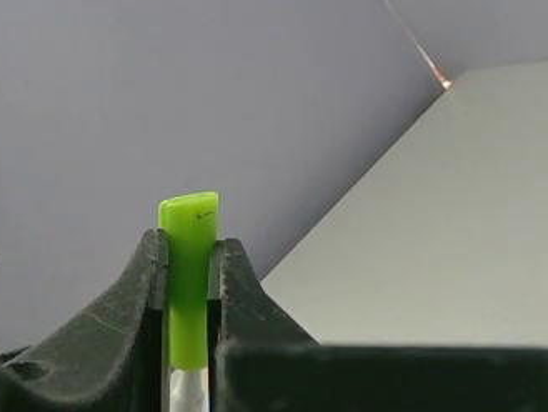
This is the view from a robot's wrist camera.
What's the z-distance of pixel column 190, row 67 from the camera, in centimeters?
Around 83.9cm
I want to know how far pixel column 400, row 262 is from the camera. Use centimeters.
Around 69.2cm
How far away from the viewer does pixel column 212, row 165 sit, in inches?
Around 34.1in
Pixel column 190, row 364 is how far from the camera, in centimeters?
Around 13.8cm
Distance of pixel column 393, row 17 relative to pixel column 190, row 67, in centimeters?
Around 32.5cm
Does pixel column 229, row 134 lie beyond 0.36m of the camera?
Yes
